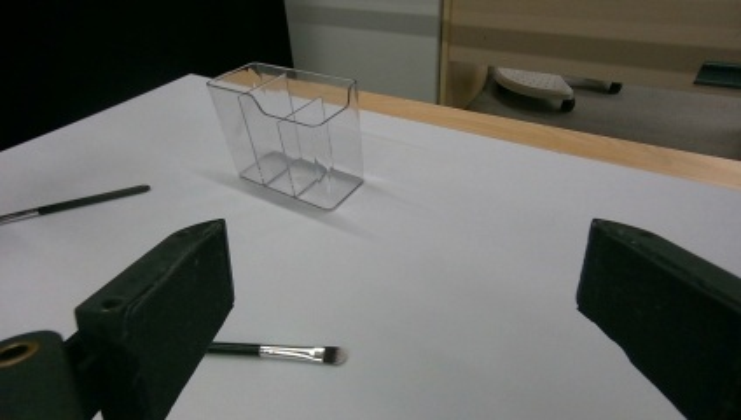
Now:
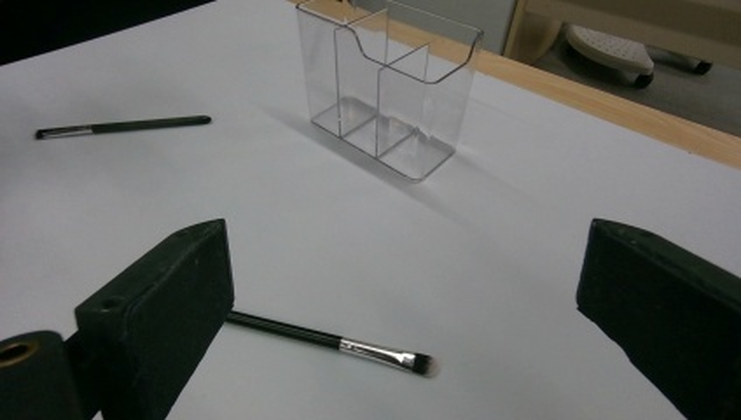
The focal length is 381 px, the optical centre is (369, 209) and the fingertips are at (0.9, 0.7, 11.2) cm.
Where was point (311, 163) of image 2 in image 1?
[240, 210]
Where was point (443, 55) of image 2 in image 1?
[333, 103]
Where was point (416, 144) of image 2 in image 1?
[328, 180]
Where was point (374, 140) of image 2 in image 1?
[290, 182]
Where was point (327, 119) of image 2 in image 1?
[254, 172]
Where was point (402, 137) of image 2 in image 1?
[317, 176]
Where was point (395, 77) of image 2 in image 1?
[291, 126]
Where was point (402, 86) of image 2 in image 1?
[298, 133]
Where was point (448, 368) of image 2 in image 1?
[356, 355]
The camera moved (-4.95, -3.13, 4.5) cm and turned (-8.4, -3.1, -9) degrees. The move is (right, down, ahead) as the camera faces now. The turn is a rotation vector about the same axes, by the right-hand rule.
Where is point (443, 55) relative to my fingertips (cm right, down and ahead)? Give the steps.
Same point in image 1: (333, 103)
Lens distortion: small
Without the rotation = (333, 103) rotated by (8.4, 3.1, 9) degrees = (375, 37)
Disparity in x = 375 - 443 = -68 px
Pixels from centre = 375 - 369 = 6 px
Depth = (focal length × move right - pixels from centre × move ahead) / disparity = (381 × (-4.95) - 6 × 4.5) / (-68) = (-1885.95 - 27) / (-68) = -1912.95 / (-68) = 28.1 cm
Right of the camera = (x - centre x) × depth / focal length = (443 - 369) × 28.1 / 381 = 5.5 cm
Down from the camera = (y - centre y) × depth / focal length = (55 - 209) × 28.1 / 381 = -11.4 cm
From the fingertips = (right, down, depth) - fingertips = (5.5, -11.4, 28.1) - (0.9, 0.7, 11.2) = (4.6, -12.1, 16.9) cm
Between the fingers? no
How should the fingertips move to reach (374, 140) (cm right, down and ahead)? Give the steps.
Same point in image 1: (290, 182)
Lens distortion: small
Without the rotation = (290, 182) rotated by (8.4, 3.1, 9) degrees = (319, 115)
Disparity in x = 319 - 374 = -55 px
Pixels from centre = 319 - 369 = -50 px
Depth = (focal length × move right - pixels from centre × move ahead) / disparity = (381 × (-4.95) - (-50) × 4.5) / (-55) = (-1885.95 - (-225)) / (-55) = -1660.95 / (-55) = 30.2 cm
Right of the camera = (x - centre x) × depth / focal length = (374 - 369) × 30.2 / 381 = 0.4 cm
Down from the camera = (y - centre y) × depth / focal length = (140 - 209) × 30.2 / 381 = -5.5 cm
From the fingertips = (right, down, depth) - fingertips = (0.4, -5.5, 30.2) - (0.9, 0.7, 11.2) = (-0.5, -6.2, 19.0) cm
Between the fingers? no
